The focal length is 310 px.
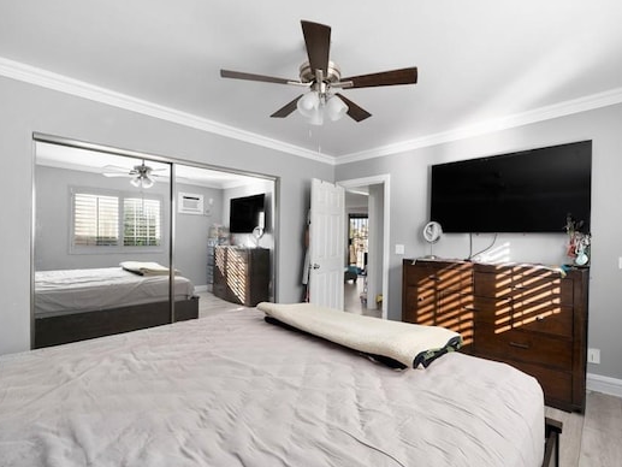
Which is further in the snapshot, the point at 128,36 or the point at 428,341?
the point at 128,36

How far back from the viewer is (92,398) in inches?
42.7

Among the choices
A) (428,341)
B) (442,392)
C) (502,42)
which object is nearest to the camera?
(442,392)

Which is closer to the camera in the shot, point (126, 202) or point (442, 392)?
point (442, 392)

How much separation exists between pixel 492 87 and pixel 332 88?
142 centimetres

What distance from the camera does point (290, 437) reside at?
85 centimetres

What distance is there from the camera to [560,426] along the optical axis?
1.25 meters

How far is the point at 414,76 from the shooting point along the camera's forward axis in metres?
1.73

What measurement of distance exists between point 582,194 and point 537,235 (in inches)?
19.7

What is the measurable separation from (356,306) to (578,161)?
415cm

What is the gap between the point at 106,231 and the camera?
2.96 m

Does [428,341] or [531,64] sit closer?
[428,341]

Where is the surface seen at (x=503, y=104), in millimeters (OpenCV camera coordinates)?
(1737, -1160, 2702)

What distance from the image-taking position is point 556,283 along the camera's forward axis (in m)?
2.33

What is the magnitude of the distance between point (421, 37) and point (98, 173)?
9.24 ft

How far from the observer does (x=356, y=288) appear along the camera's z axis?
785 cm

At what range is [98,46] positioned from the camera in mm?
2136

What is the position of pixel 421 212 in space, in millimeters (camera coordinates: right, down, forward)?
(1362, -256, 3737)

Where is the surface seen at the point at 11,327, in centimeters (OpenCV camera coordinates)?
(-214, 68, 241)

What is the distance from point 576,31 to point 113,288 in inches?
153

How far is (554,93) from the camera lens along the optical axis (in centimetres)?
247

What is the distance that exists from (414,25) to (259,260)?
2957 mm

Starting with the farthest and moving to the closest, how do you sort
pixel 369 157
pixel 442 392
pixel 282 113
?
pixel 369 157, pixel 282 113, pixel 442 392
